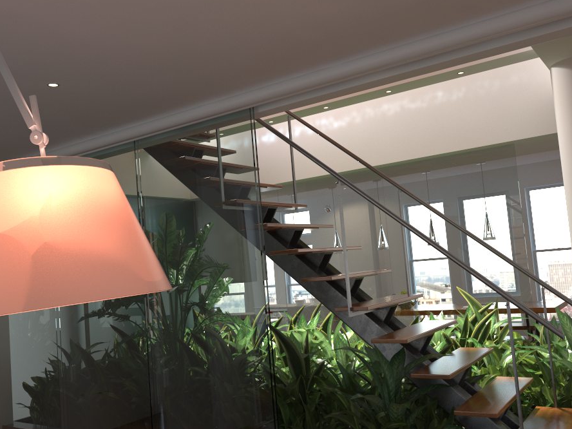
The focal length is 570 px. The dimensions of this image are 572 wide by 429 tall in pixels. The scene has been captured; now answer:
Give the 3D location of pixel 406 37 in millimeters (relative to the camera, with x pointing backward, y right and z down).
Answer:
(-2423, 513, -751)

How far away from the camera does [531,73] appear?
445cm

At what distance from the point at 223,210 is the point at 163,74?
33.1 inches

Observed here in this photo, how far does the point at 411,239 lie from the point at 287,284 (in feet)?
4.71

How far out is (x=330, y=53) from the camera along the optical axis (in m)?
2.54

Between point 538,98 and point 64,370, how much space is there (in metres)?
4.04

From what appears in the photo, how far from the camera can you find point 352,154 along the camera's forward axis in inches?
152

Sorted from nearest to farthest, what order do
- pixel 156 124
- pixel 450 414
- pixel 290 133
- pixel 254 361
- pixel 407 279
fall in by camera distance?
pixel 450 414
pixel 254 361
pixel 156 124
pixel 407 279
pixel 290 133

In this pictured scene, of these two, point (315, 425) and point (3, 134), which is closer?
point (315, 425)

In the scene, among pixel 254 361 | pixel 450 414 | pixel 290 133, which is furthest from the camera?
pixel 290 133

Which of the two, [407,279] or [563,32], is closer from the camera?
[563,32]

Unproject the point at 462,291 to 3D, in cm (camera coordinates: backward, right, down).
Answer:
(-437, 136, 59)

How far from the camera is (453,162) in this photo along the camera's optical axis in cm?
494

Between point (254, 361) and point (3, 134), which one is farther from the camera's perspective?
point (3, 134)

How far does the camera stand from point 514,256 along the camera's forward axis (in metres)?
4.63

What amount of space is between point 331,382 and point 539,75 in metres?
2.88

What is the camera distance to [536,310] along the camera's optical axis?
21.5 feet

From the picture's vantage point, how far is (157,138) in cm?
347

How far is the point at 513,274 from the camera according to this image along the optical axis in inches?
182

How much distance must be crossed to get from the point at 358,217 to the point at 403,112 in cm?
107

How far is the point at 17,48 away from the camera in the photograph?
7.32 feet

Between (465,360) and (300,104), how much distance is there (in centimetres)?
161

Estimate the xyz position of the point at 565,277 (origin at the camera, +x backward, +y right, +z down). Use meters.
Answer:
(-8.63, 4.27, 0.96)
